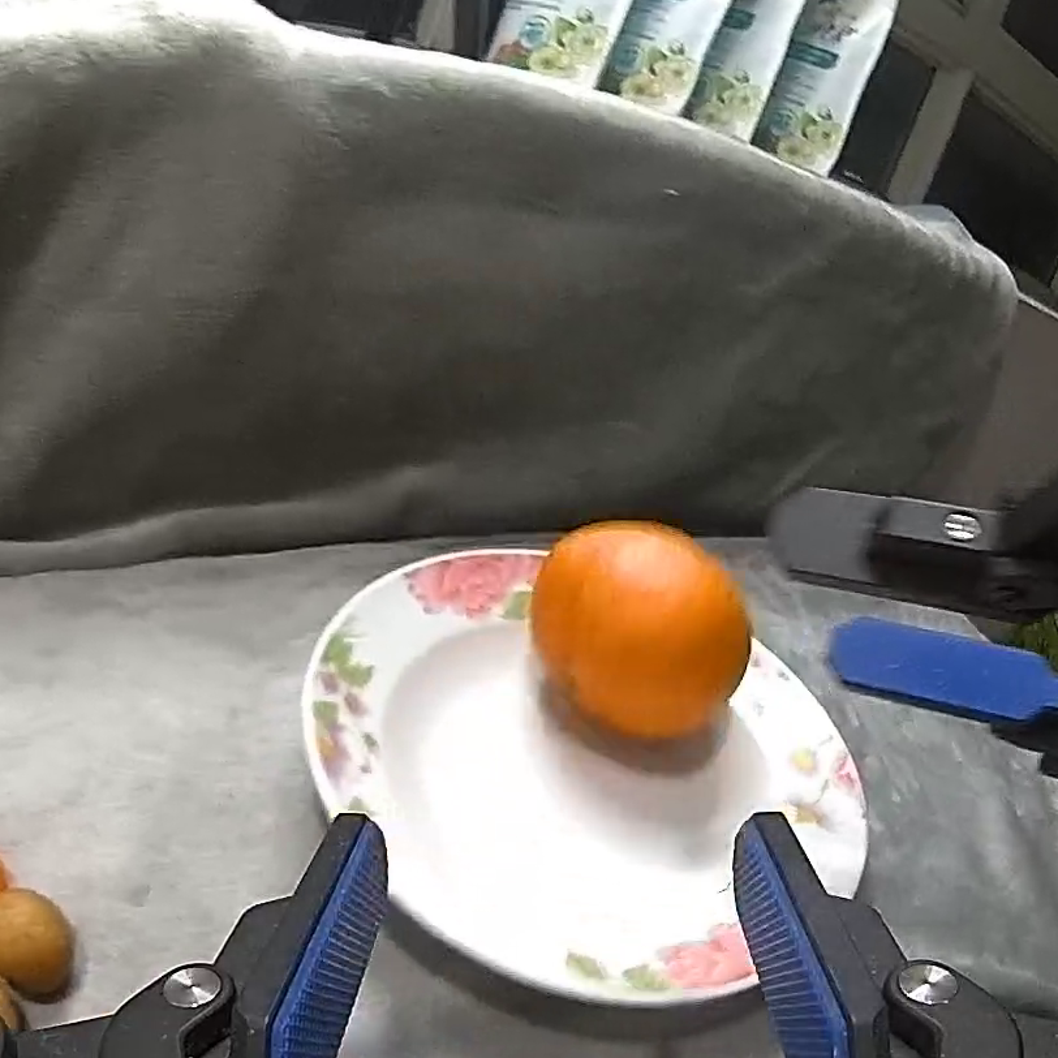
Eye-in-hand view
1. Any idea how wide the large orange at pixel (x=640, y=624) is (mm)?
It measures about 71 millimeters.
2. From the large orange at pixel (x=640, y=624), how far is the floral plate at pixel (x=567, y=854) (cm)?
About 7.1 centimeters.
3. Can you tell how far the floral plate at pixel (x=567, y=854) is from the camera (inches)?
About 9.1 inches.
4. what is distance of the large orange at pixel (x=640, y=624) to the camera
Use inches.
Its depth is about 9.1 inches.
